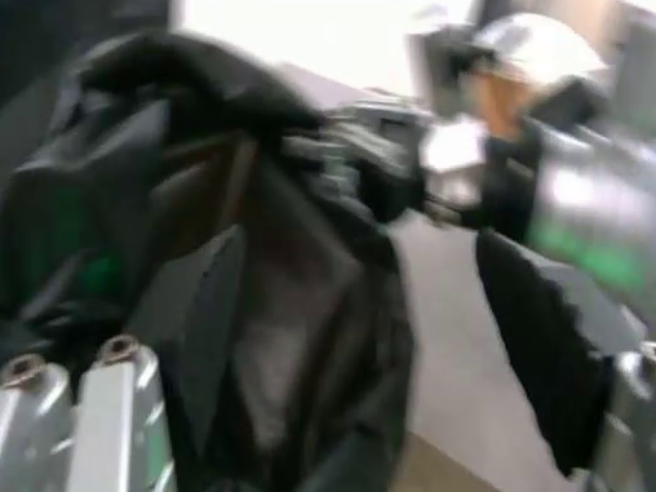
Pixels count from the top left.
Prompt: what depth is the spot at pixel (637,169) at
[m] A rough figure will do. Answer in a sentence.
Response: The spot at pixel (637,169) sits 0.22m from the camera.

Prompt: Given 0.5m, is the spot at pixel (601,209) nearer the camera than that? (Y/N)
Response: Y.

Prompt: The spot at pixel (438,240) nearer to the lens than the spot at pixel (453,158)? (Y/N)
Response: N.

Prompt: which of the spot at pixel (444,142) and the spot at pixel (333,72) does the camera see from farther away
Answer in a sentence.
Response: Given the spot at pixel (444,142) and the spot at pixel (333,72), the farther one from the lens is the spot at pixel (333,72).

